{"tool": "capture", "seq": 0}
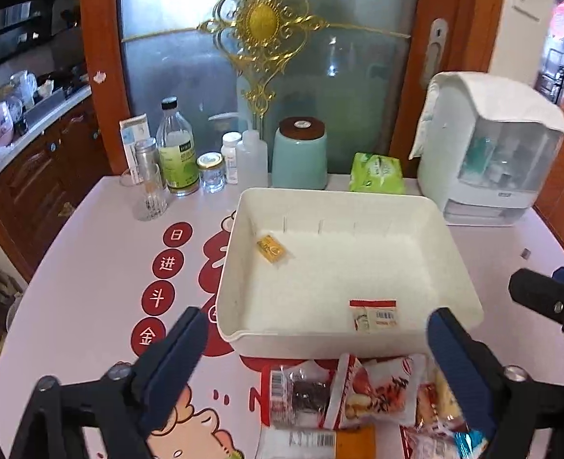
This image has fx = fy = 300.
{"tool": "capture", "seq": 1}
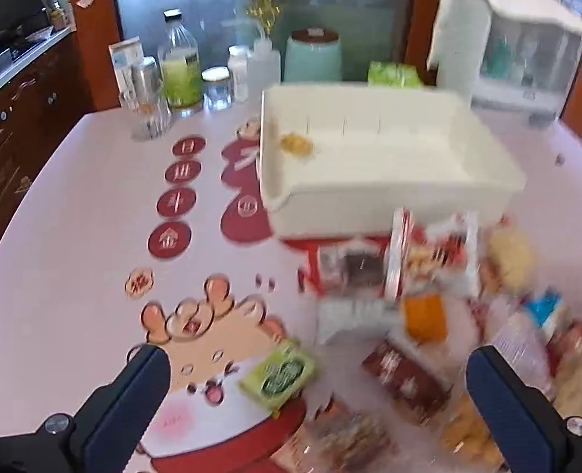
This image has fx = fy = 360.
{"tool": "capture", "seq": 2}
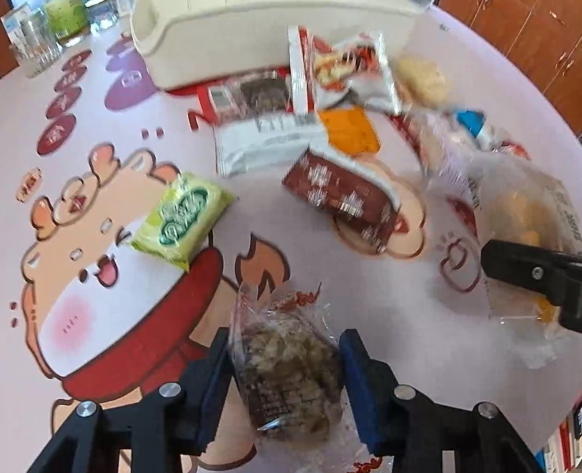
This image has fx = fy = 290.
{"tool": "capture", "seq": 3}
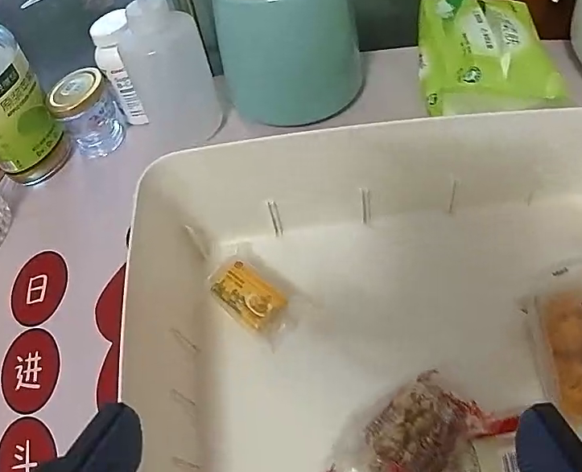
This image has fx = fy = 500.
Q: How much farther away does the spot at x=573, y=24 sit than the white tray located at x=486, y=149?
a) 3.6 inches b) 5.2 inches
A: a) 3.6 inches
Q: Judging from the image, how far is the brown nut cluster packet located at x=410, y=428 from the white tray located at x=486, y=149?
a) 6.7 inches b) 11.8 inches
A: a) 6.7 inches
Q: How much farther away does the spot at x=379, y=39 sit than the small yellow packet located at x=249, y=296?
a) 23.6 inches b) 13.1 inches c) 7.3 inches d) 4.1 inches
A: c) 7.3 inches
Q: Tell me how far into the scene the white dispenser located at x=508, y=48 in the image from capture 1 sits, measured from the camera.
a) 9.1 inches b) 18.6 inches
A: b) 18.6 inches
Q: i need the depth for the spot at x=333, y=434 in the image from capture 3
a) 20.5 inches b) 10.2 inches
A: b) 10.2 inches
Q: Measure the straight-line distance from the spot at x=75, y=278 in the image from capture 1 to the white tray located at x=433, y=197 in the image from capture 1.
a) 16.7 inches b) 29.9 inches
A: a) 16.7 inches
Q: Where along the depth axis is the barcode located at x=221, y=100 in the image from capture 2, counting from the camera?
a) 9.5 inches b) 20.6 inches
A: a) 9.5 inches
